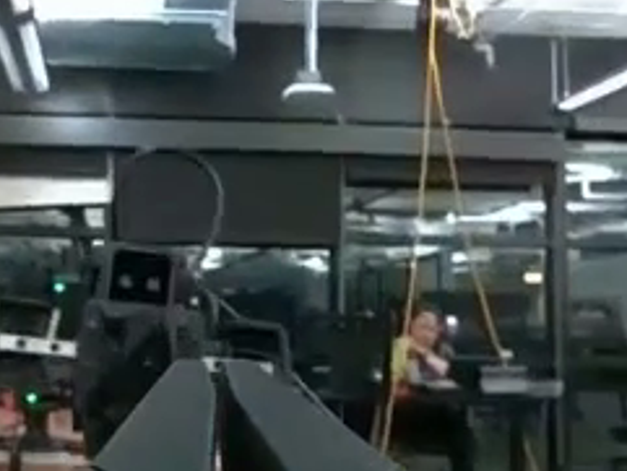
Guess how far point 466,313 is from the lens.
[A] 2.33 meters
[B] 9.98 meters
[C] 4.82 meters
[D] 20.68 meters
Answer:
C
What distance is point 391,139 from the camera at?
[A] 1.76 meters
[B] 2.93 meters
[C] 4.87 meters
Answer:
C
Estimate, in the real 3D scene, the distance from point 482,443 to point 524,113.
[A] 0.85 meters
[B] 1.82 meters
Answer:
B
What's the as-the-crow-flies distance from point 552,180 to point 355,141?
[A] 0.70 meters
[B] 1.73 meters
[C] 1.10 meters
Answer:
C
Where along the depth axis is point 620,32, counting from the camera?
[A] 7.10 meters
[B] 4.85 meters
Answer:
B
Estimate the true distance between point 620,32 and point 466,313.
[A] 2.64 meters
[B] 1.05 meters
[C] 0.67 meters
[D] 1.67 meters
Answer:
D
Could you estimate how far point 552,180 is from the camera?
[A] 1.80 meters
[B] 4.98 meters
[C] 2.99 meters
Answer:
B
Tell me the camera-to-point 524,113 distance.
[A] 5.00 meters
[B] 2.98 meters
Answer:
A
